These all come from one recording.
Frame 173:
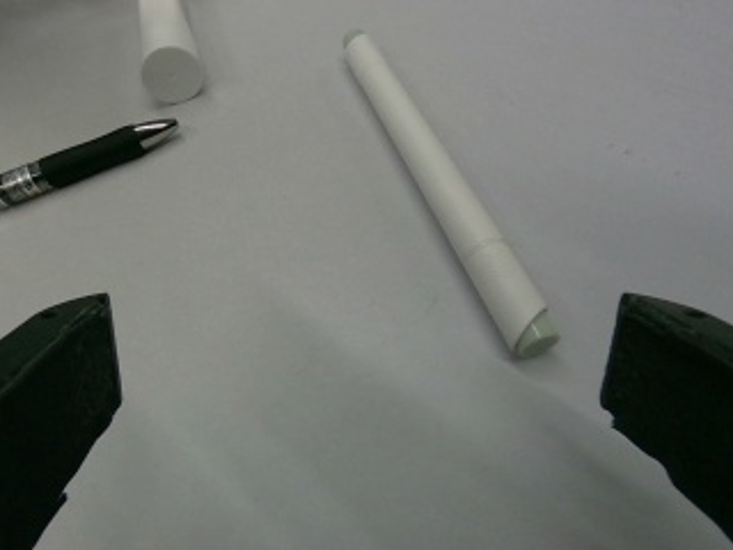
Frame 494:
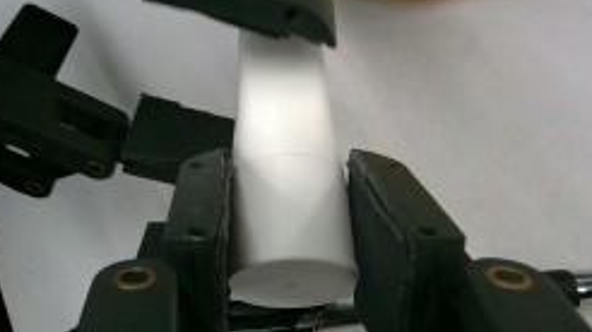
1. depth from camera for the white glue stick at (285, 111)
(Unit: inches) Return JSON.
{"answer_in": 3.5}
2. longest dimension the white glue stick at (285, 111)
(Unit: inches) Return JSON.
{"answer_in": 1.9}
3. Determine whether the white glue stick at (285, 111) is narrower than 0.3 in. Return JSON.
{"answer": false}
